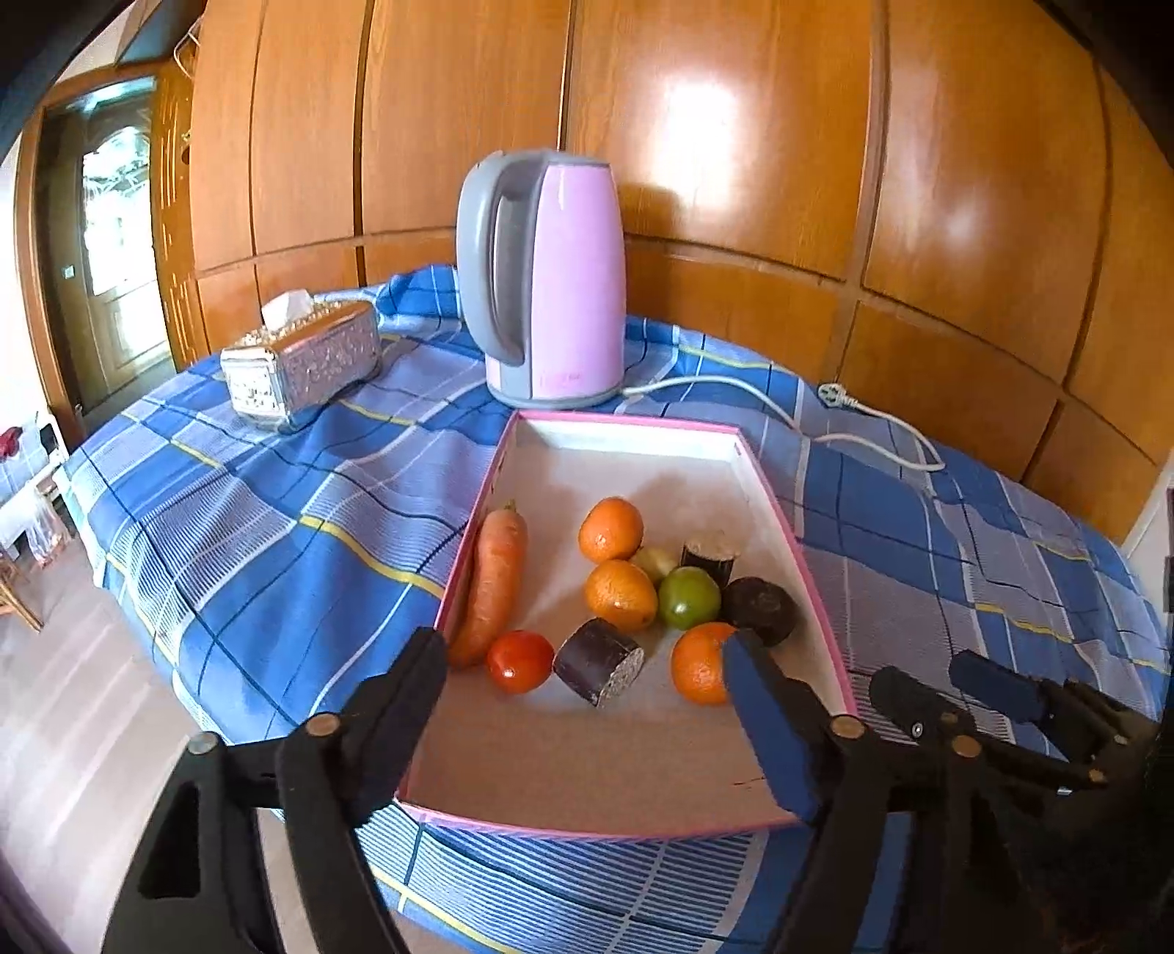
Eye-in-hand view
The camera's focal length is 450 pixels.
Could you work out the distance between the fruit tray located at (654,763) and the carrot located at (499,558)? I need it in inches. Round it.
roughly 5 inches

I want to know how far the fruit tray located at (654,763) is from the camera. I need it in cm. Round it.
roughly 17 centimeters

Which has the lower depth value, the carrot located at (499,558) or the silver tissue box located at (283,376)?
the carrot

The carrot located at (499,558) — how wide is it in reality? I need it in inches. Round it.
roughly 1 inch

